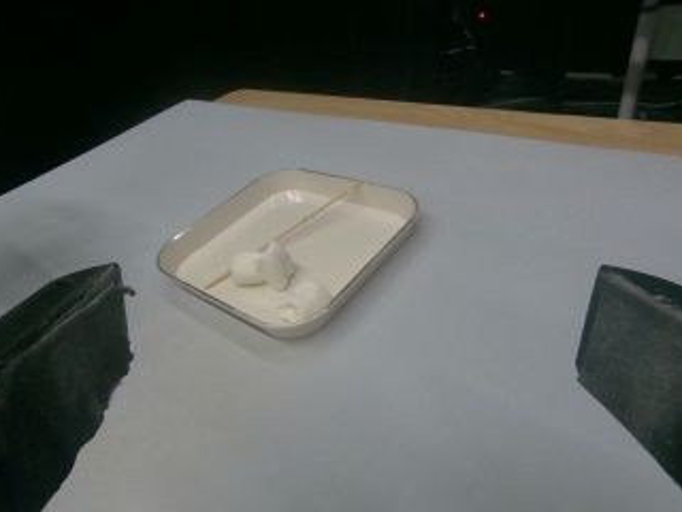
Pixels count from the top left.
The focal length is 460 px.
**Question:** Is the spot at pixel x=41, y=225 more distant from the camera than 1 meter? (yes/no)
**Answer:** No

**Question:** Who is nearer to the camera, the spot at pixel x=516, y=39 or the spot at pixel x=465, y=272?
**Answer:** The spot at pixel x=465, y=272

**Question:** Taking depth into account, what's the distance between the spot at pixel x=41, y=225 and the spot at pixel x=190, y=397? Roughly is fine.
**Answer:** 0.31 meters

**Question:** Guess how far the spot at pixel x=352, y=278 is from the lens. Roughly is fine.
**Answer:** 0.27 meters

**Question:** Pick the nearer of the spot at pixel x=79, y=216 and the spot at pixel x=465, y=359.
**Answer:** The spot at pixel x=465, y=359

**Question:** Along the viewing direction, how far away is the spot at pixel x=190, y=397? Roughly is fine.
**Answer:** 0.25 meters

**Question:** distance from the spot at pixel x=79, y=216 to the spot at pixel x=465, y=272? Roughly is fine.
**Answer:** 0.37 meters

